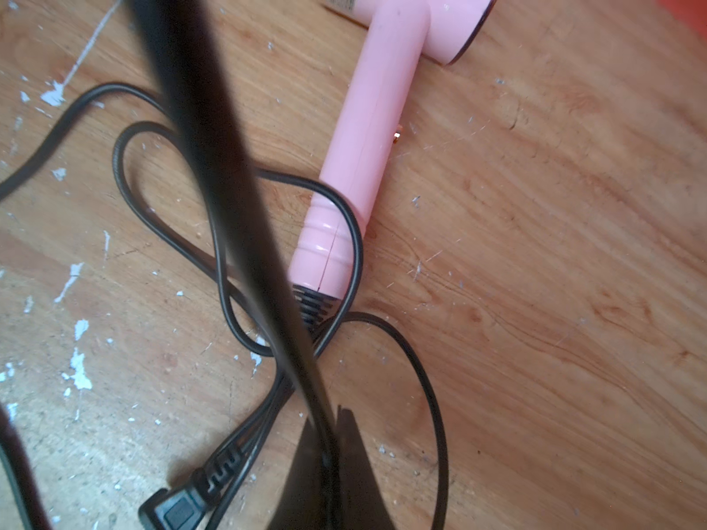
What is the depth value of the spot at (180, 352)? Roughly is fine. 15 cm.
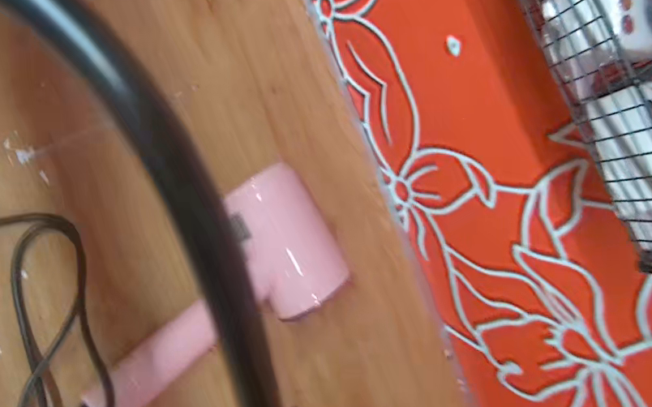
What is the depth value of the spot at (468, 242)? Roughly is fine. 63 cm.
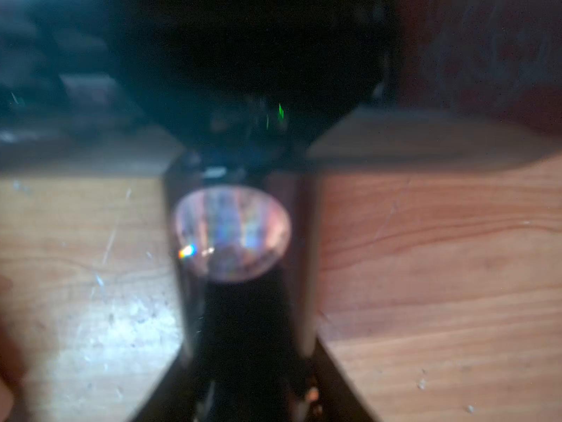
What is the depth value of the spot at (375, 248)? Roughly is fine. 10 cm.
